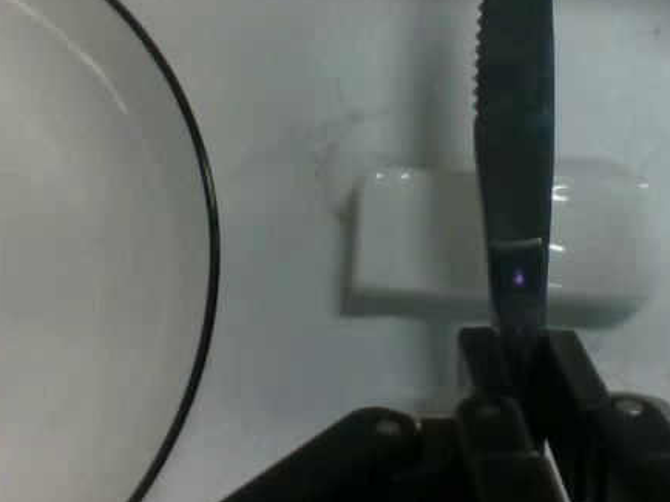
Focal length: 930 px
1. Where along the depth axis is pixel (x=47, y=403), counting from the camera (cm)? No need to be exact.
About 25 cm.
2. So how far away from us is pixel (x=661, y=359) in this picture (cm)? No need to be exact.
About 24 cm.
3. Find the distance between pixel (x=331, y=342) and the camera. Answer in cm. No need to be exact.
About 25 cm.
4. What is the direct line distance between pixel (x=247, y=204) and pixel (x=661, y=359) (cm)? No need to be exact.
About 12 cm.
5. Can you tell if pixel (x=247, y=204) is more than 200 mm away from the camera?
Yes.
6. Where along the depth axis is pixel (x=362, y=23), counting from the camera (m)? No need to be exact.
About 0.26 m.
